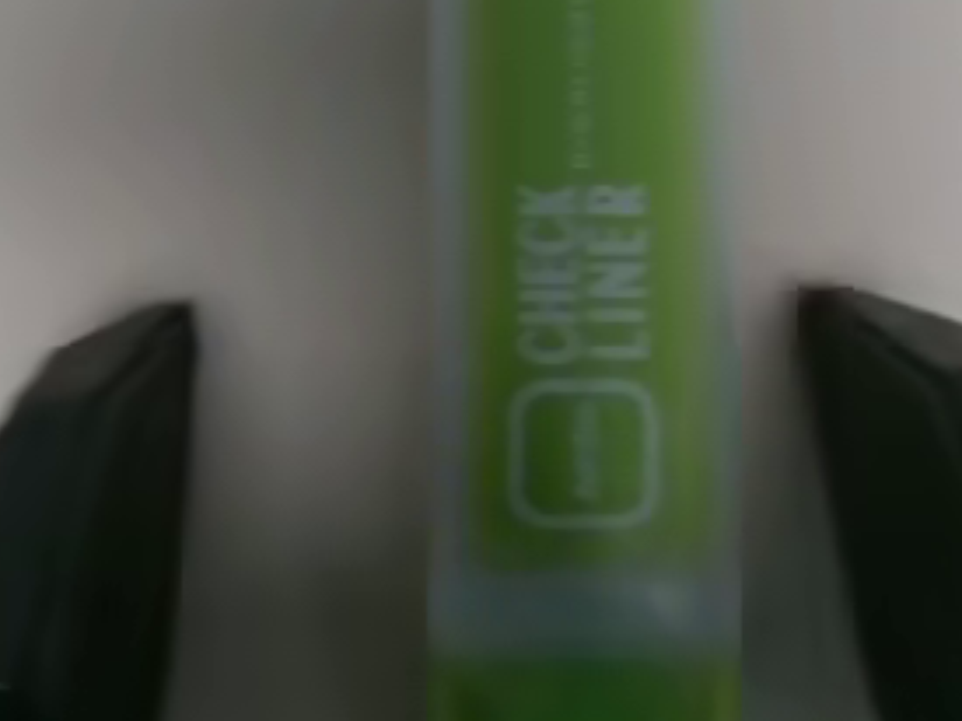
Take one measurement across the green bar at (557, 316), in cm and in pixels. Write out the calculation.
Real span ≈ 2.1 cm
Edges: (445, 315), (725, 318)
Apparent span = sqrt((725 - 445)^2 + (318 - 315)^2) = 280 px
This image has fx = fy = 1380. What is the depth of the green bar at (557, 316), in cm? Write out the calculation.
Distance = focal length * real span / apparent span = 1380 * 2.1 / 280 = 10.3 cm
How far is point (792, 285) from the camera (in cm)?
12.1
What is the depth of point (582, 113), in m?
0.10
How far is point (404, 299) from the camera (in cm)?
12.0
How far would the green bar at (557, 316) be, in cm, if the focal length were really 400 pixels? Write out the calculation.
Distance = focal length * real span / apparent span = 400 * 2.1 / 280 = 3.0 cm
